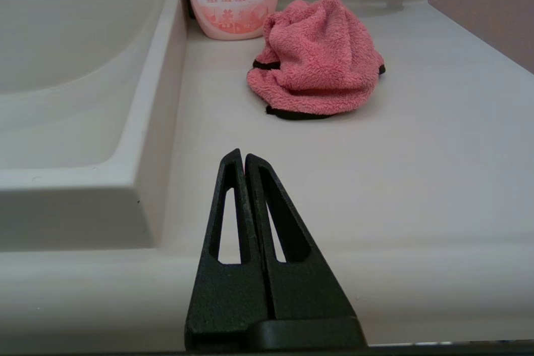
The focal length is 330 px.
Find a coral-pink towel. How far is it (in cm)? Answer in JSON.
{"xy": [314, 58], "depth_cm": 28.3}
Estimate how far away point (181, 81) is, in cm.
34.9
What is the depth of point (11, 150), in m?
0.356
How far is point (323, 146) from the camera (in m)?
0.275
